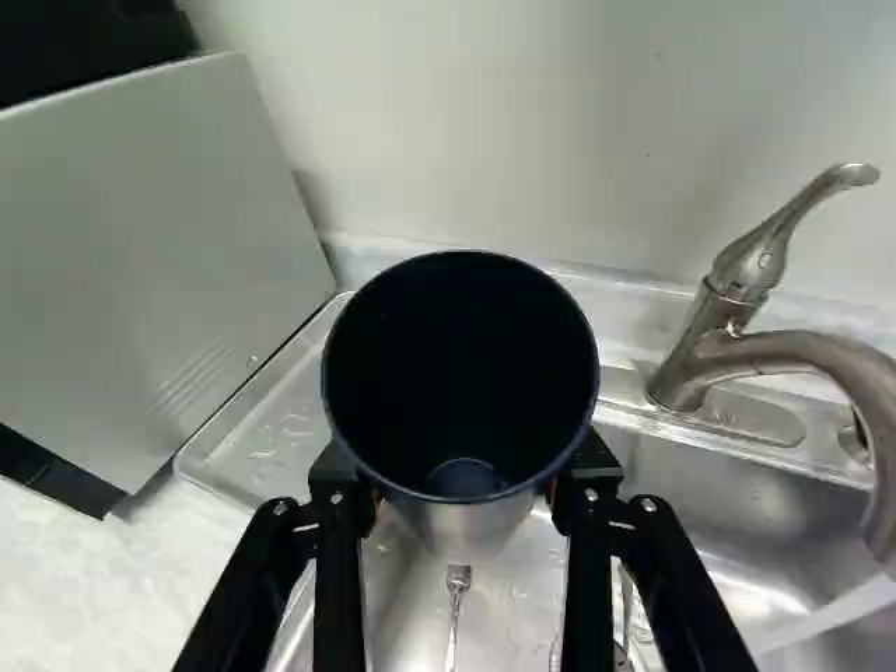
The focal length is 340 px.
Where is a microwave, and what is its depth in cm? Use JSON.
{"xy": [154, 252], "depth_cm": 29.2}
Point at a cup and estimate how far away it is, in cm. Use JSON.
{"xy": [459, 371], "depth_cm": 16.2}
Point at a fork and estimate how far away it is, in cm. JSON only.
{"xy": [457, 611], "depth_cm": 43.2}
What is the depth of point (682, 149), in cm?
31.1
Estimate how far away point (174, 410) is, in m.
0.34
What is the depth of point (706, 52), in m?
0.26
